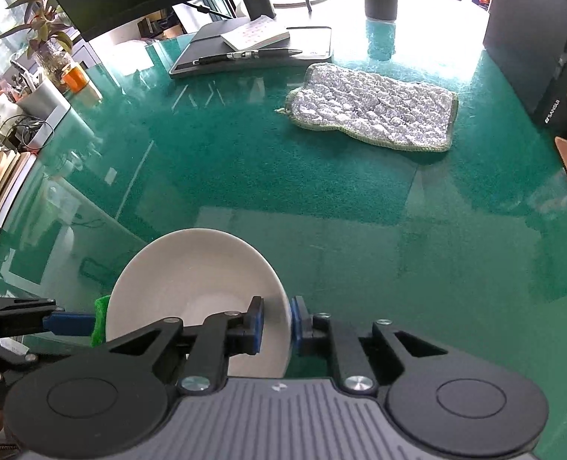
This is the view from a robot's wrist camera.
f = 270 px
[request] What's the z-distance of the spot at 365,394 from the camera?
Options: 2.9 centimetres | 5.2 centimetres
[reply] 5.2 centimetres
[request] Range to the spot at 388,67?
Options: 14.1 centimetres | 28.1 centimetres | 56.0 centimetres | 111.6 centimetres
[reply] 28.1 centimetres
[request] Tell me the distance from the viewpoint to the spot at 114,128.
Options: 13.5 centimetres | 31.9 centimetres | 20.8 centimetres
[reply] 31.9 centimetres
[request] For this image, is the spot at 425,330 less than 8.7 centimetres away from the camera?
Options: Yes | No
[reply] No
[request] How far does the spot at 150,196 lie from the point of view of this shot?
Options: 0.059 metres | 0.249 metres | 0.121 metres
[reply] 0.249 metres
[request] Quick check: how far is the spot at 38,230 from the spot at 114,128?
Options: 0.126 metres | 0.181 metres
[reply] 0.181 metres
